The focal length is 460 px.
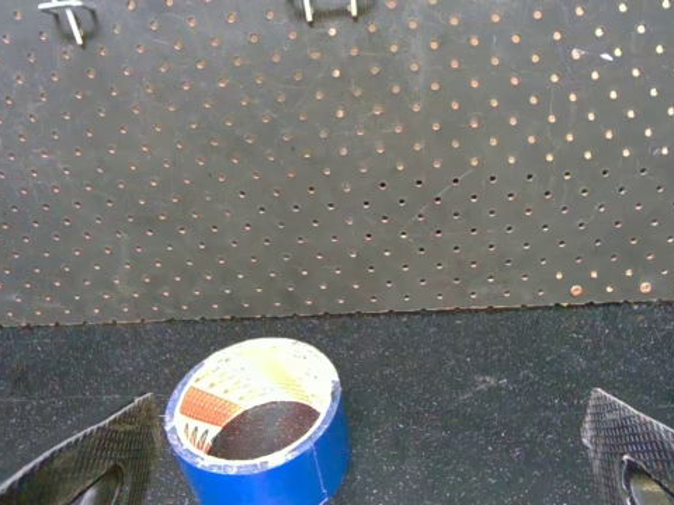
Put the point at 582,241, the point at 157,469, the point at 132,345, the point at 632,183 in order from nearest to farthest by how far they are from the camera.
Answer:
the point at 157,469 < the point at 632,183 < the point at 582,241 < the point at 132,345

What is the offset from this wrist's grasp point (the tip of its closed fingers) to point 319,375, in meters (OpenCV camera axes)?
(-0.018, 0.042, 0.176)

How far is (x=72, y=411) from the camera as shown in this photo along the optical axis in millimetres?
326

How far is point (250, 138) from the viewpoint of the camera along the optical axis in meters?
0.332

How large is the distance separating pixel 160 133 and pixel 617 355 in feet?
1.168

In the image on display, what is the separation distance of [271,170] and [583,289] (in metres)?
0.253

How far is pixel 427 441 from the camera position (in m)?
0.264

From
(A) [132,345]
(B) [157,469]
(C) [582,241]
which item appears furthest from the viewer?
(A) [132,345]

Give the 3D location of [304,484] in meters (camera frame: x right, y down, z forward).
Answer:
(-0.016, 0.116, 0.230)

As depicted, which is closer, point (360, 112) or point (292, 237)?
point (360, 112)

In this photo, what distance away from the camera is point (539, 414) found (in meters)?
0.268

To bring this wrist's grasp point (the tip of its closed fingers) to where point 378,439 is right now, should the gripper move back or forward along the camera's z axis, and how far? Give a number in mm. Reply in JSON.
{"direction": "forward", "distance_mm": 172}

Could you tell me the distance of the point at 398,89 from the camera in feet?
0.991

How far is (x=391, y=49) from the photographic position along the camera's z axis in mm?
292

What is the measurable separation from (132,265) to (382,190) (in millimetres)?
216

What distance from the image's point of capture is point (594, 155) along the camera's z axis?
0.979 ft

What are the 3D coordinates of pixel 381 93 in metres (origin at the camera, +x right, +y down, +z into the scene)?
(0.030, -0.106, 0.305)

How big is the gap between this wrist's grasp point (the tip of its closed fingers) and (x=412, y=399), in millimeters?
209

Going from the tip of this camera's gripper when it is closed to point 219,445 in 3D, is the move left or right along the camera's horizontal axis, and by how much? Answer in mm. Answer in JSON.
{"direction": "left", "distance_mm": 81}

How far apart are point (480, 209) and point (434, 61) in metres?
0.107

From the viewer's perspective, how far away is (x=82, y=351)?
0.388 metres

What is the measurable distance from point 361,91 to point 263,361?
0.617ft

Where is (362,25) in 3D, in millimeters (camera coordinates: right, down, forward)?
(17, -143, 289)

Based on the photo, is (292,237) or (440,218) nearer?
(440,218)

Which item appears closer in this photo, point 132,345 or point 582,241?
point 582,241

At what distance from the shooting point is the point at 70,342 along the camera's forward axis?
40.0cm

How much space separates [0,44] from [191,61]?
0.437ft
